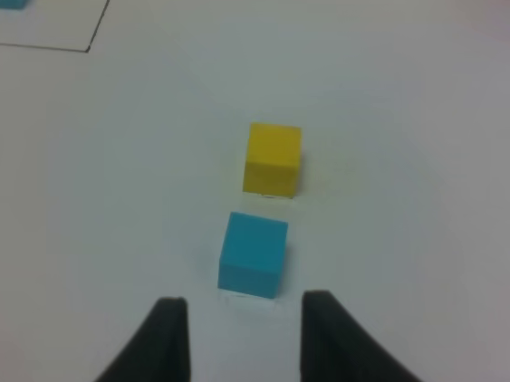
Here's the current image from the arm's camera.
Is the blue cube at (253,252) further left than the gripper is?
Answer:
No
What is the forward (approach-axis) distance from the jaw tips to the blue cube at (253,252), in centimeters?
Answer:
22.1 cm
